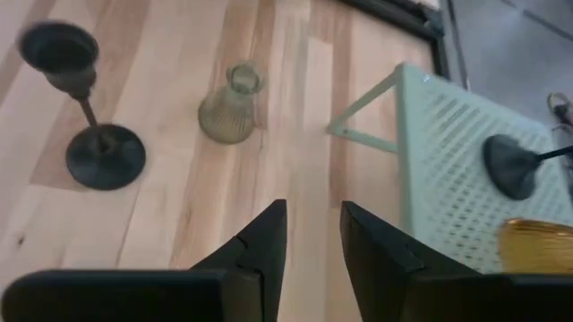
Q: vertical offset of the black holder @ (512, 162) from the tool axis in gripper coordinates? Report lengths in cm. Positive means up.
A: -4.1
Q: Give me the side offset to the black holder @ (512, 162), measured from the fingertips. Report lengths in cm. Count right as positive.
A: 20.3
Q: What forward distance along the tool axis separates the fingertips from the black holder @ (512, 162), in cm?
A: 16.2
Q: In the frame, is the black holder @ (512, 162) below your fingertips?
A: no
